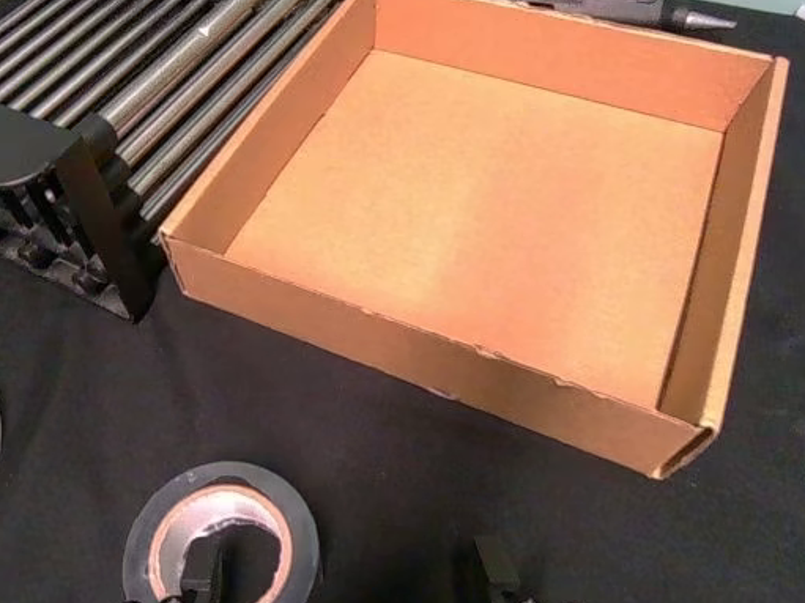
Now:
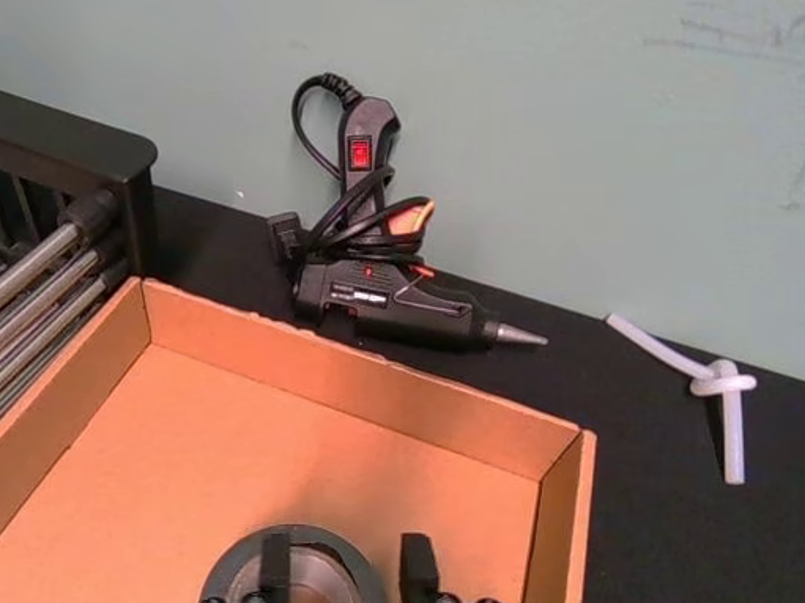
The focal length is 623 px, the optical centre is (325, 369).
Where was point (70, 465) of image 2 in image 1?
[327, 125]
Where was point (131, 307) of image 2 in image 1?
[367, 2]
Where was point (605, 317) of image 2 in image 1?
[794, 11]
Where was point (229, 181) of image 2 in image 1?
out of view
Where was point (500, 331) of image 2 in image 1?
[689, 18]
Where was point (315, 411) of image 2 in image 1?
[519, 90]
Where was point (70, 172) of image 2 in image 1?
out of view
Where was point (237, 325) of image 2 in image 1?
[457, 9]
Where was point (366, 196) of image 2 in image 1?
out of view
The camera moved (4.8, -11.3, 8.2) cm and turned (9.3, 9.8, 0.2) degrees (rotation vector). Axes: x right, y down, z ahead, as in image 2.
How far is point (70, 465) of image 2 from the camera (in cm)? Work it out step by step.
Same point in image 1: (327, 125)
Lens distortion: small
Corrected for the turn = (327, 125) rotated by (-9.3, -9.8, -0.2) degrees = (221, 233)
Disparity in y = 233 - 465 = -232 px
Pixels from centre = 233 - 369 = -136 px
Depth = (focal length · move down - pixels from centre · move ahead) / disparity = (623 · (-11.3) - (-136) · 8.2) / (-232) = (-7039.9 - (-1115.2)) / (-232) = -5924.7 / (-232) = 25.5 cm
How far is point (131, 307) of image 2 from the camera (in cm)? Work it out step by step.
Same point in image 1: (367, 2)
Lens distortion: small
Corrected for the turn = (367, 2) rotated by (-9.3, -9.8, -0.2) degrees = (260, 127)
Disparity in y = 127 - 307 = -180 px
Pixels from centre = 127 - 369 = -242 px
Depth = (focal length · move down - pixels from centre · move ahead) / disparity = (623 · (-11.3) - (-242) · 8.2) / (-180) = (-7039.9 - (-1984.4)) / (-180) = -5055.5 / (-180) = 28.1 cm
